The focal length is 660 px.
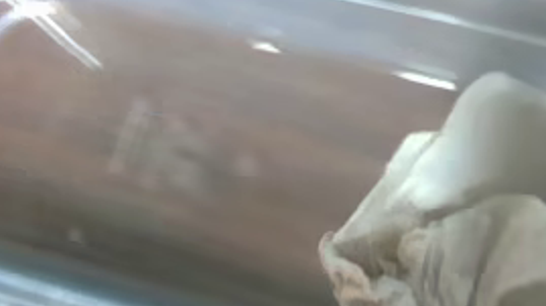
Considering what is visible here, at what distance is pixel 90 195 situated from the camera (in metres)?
0.316

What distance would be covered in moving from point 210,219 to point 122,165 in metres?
0.048

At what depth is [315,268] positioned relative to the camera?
0.285 m

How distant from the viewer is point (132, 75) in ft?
1.062

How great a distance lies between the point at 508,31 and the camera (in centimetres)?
21.6

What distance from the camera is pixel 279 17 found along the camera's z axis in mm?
298

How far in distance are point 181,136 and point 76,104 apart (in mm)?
53

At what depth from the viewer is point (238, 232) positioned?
0.971ft

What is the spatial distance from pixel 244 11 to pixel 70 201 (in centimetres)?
11.3

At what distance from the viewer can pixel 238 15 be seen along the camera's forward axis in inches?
12.20

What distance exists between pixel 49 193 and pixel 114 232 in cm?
3.6

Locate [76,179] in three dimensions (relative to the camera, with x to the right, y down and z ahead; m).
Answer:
(-0.084, 0.011, 0.319)

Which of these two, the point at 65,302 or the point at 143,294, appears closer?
the point at 65,302

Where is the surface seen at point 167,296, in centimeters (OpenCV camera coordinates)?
(-4.1, 5.9, 29.7)

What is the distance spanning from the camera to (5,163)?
1.081 ft

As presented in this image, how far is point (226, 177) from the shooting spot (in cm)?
30.2

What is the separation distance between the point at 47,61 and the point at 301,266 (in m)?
0.155

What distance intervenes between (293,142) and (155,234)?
2.74 inches

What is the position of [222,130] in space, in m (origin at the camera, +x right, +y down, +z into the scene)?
(-0.021, -0.010, 0.307)
